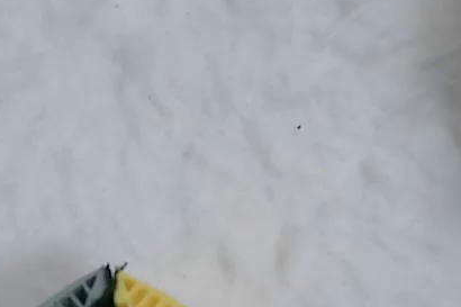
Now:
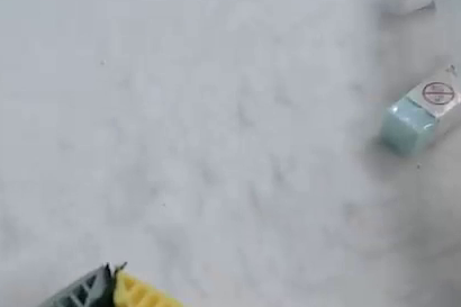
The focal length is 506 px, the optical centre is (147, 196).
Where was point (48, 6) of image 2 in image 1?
out of view
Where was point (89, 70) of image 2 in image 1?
out of view
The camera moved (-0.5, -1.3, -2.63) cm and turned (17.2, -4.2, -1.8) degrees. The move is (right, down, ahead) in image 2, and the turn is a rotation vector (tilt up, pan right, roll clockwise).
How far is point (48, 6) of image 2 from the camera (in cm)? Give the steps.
Match in image 1: out of view, so can't triangulate
Depth by eye ≈ 27.8 cm
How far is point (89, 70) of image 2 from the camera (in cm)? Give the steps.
Match in image 1: out of view, so can't triangulate
Depth by eye ≈ 25.3 cm
